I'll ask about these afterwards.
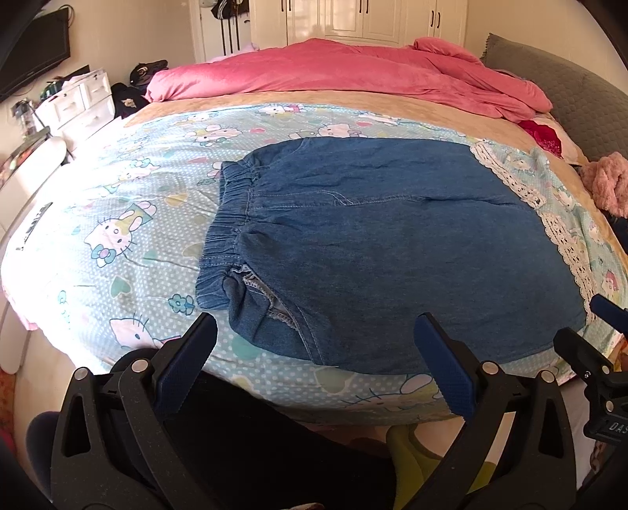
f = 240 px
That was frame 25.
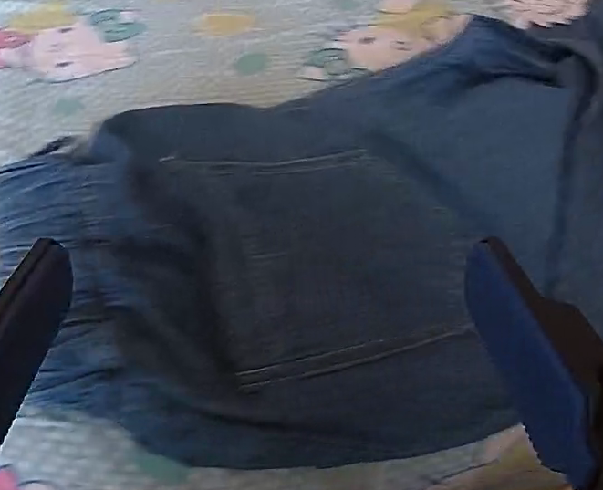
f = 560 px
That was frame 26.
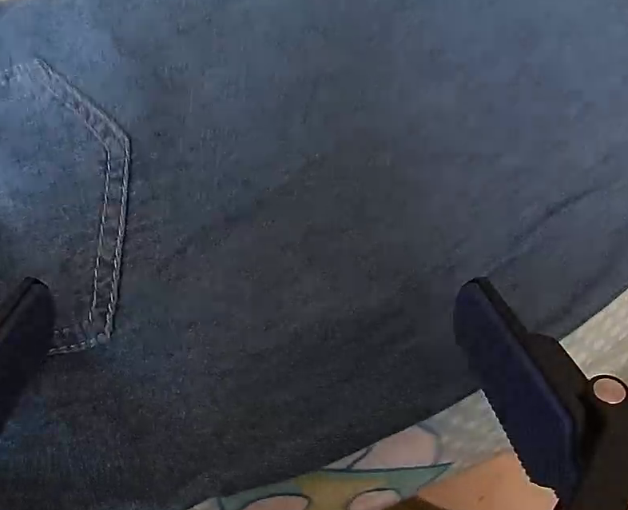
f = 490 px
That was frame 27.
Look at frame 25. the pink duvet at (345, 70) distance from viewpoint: 633 millimeters
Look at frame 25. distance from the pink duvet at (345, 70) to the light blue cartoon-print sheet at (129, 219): 760 millimeters
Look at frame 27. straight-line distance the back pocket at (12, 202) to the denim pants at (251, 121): 74 millimeters
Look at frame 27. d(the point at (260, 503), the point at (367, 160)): 102 millimeters
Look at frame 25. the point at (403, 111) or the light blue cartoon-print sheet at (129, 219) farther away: The point at (403, 111)
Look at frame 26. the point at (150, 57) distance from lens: 312 millimeters
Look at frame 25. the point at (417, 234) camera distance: 224 millimeters
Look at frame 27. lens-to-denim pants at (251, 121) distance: 138 millimeters
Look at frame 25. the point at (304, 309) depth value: 164 millimeters
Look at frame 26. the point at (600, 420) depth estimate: 72 millimeters
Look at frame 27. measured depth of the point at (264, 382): 117 millimeters
